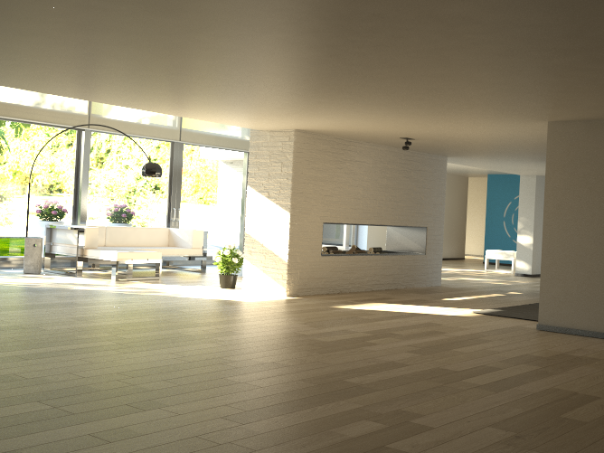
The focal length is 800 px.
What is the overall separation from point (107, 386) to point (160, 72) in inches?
101

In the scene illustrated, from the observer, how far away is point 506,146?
1013cm

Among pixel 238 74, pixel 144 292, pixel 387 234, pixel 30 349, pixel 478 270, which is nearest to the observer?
pixel 30 349

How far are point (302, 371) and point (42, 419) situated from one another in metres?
1.86

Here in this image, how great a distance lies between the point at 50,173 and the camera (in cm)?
1153

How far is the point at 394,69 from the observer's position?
532cm

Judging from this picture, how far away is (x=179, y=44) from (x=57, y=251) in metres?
6.70

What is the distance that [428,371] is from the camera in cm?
521

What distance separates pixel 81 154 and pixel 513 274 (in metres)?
8.92

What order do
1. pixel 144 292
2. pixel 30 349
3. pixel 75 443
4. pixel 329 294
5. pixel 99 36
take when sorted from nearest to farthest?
pixel 75 443 < pixel 99 36 < pixel 30 349 < pixel 144 292 < pixel 329 294

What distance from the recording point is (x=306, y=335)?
6.46 metres

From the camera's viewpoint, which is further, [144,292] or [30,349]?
[144,292]

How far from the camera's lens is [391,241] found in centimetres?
1223

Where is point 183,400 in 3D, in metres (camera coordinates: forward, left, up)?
(4.02, 0.60, -0.87)

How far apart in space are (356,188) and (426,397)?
20.0ft

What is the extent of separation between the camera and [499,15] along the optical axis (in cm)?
385

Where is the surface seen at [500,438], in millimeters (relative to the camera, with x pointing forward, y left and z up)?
(3682, -890, -951)

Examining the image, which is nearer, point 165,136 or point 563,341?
point 563,341

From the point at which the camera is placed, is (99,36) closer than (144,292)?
Yes

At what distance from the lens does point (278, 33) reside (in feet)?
14.5

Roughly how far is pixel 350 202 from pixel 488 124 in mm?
2659

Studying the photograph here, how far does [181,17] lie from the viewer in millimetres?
4129

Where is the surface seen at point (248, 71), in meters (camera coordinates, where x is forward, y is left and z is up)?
(5.65, 0.38, 1.10)
